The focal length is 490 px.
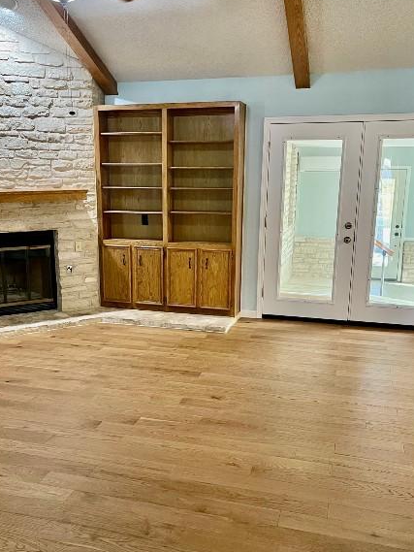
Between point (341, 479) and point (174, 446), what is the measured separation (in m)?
0.93

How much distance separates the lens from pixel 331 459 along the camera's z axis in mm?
2770

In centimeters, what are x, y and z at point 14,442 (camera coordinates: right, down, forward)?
(-115, 99, 284)

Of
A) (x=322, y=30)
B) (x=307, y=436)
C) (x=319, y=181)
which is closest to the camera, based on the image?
(x=307, y=436)

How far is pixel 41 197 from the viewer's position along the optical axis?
5.05m

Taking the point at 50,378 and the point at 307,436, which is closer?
the point at 307,436

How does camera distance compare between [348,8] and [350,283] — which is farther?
[350,283]

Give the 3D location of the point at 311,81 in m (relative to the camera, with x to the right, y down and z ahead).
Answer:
(1.06, -1.98, 5.21)

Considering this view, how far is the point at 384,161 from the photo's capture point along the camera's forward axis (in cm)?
518

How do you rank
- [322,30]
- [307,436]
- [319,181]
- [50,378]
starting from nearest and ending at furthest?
[307,436]
[50,378]
[322,30]
[319,181]

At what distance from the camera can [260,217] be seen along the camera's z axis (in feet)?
18.1

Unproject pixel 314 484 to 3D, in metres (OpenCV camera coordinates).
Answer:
(0.55, 1.07, 2.53)

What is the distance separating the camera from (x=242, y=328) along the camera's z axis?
528cm

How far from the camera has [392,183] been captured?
522 centimetres

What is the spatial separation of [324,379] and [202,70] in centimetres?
345

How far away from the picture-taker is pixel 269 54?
497 cm

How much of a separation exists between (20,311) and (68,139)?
77.1 inches

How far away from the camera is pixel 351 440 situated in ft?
9.77

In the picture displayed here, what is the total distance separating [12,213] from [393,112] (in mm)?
3982

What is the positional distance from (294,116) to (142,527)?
4.33m

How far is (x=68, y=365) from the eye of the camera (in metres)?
4.13

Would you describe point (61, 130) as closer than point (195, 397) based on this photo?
No

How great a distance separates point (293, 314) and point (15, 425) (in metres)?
3.41
